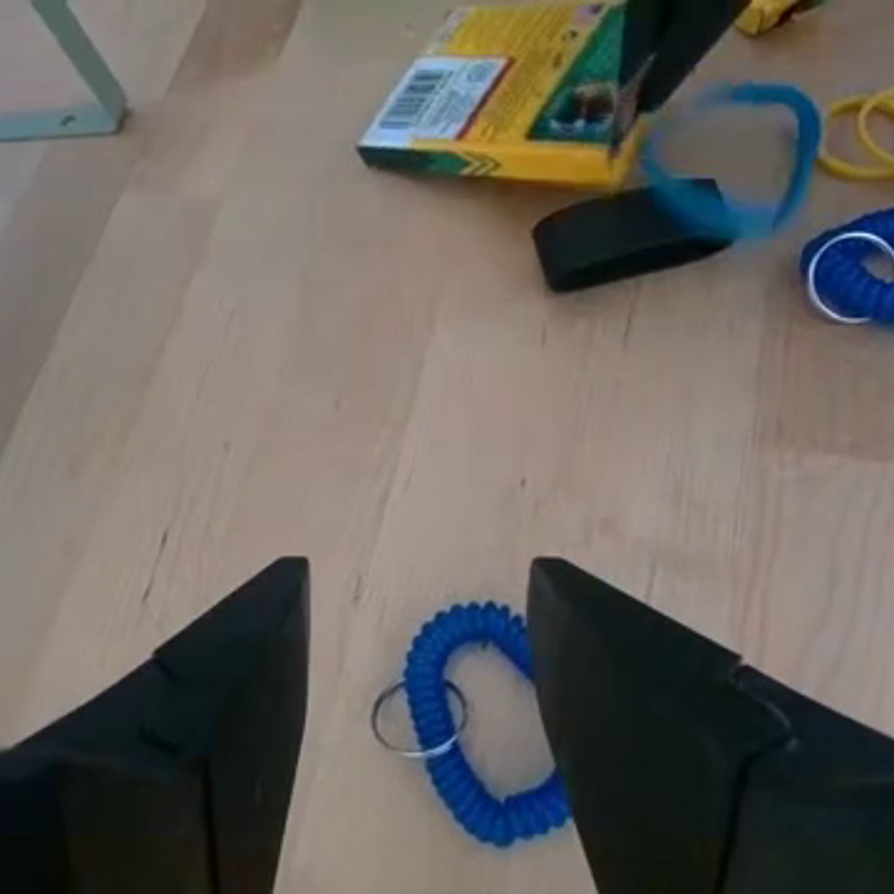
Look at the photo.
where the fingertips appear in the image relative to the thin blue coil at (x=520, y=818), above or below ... above
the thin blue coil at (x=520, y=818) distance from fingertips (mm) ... 107
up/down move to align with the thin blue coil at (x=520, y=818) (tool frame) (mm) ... down: 89
